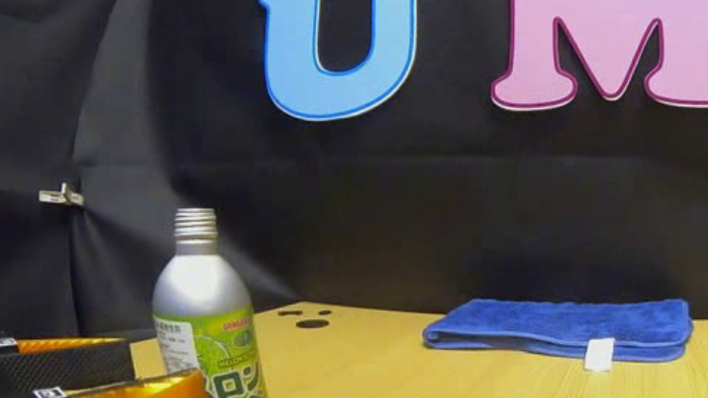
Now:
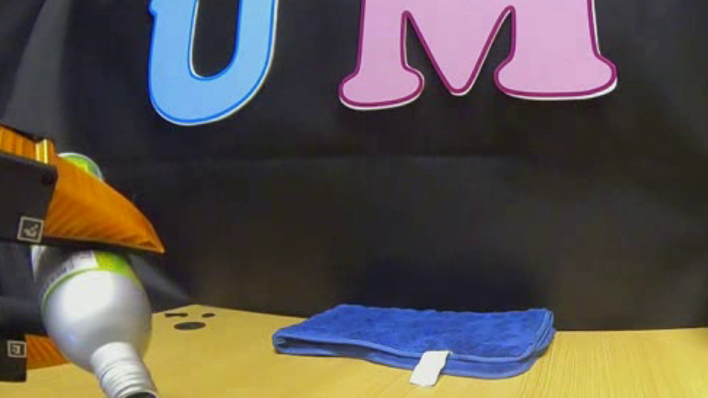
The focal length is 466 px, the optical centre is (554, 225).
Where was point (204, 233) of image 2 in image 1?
[328, 231]
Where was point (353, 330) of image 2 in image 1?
[504, 322]
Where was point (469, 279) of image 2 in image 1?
[612, 272]
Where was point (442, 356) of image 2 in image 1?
[608, 343]
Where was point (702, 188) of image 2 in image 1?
out of view
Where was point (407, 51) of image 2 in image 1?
[560, 56]
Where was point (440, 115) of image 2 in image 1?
[589, 118]
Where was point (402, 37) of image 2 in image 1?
[555, 42]
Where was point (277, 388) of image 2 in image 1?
[457, 382]
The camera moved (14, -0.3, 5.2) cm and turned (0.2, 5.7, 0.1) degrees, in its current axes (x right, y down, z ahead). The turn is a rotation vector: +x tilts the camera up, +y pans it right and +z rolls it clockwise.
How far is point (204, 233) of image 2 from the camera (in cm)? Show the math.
Match in image 1: (328, 231)
Lens distortion: too large to triangulate
Depth ≈ 63.6 cm
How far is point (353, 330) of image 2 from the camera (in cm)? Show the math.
Match in image 1: (504, 322)
Lens distortion: too large to triangulate
Depth ≈ 58.0 cm
